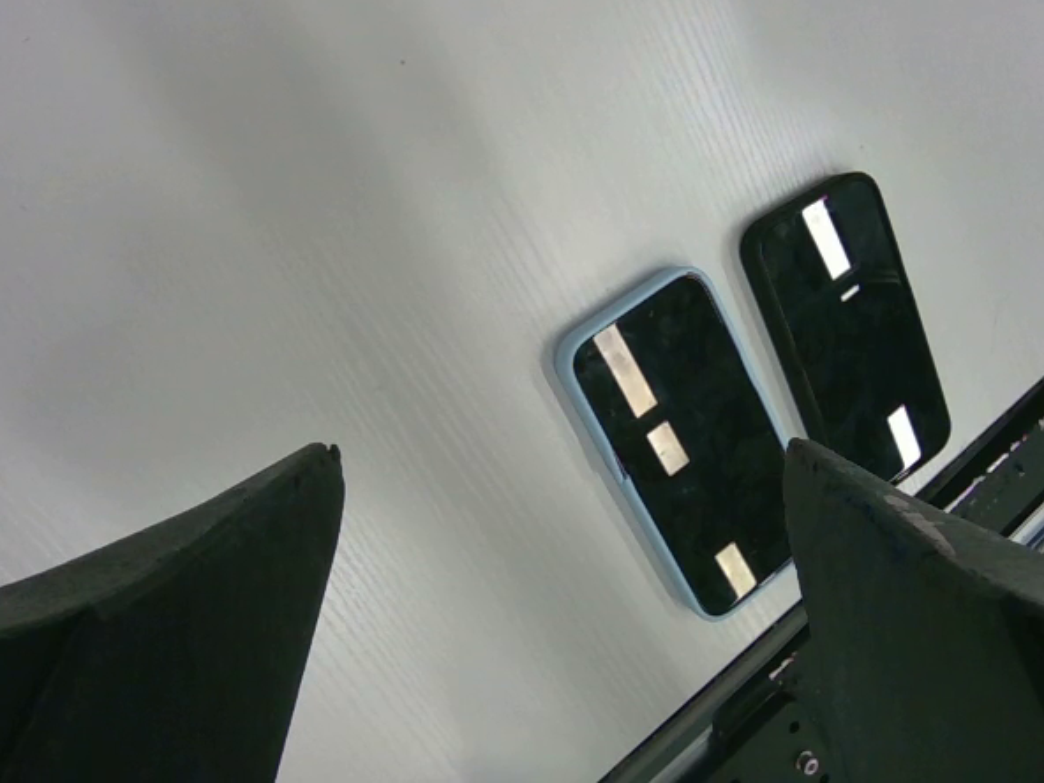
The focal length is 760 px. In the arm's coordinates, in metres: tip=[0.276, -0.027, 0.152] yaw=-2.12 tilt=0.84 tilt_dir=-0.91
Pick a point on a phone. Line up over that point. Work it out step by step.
Phone: at (653, 369)
Spot straight below the gripper: (420, 375)
Offset right in the picture ≈ 0.094 m
Offset up in the picture ≈ -0.002 m
Picture right, in the arm's axes = (cos(yaw), sin(yaw)) = (cos(-2.12), sin(-2.12)) = (-0.522, -0.853)
Picture up, in the arm's axes = (-sin(yaw), cos(yaw)) = (0.853, -0.522)
Move = offset right · picture right + offset up · picture up = 0.094 · (-0.522, -0.853) + (-0.002) · (0.853, -0.522) = (-0.051, -0.079) m
Goal = tip + move = (0.276, -0.027) + (-0.051, -0.079) = (0.225, -0.106) m
Distance to move = √((-0.051)² + (-0.079)²) = 0.094 m
Already lined up (within 0.02 m)? 0.094 ≥ 0.02, so no
